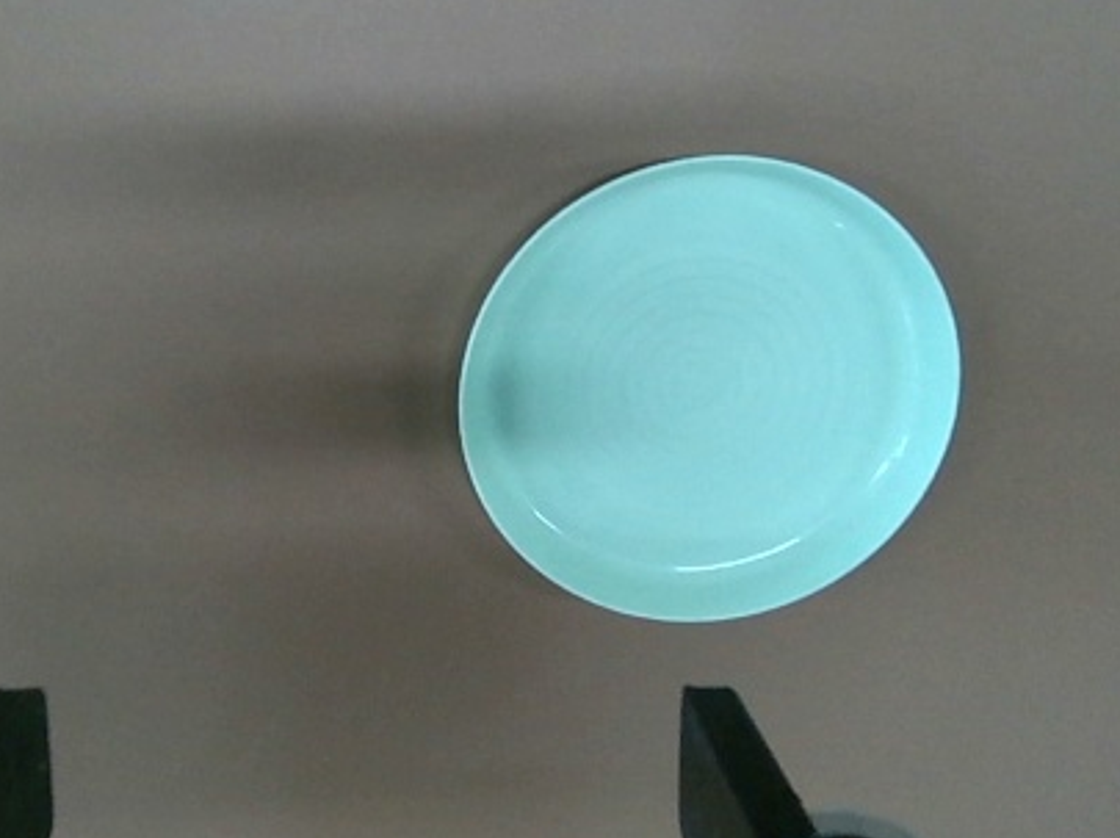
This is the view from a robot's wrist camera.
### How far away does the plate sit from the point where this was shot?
approximately 0.407 metres

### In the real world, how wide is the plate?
approximately 0.184 metres

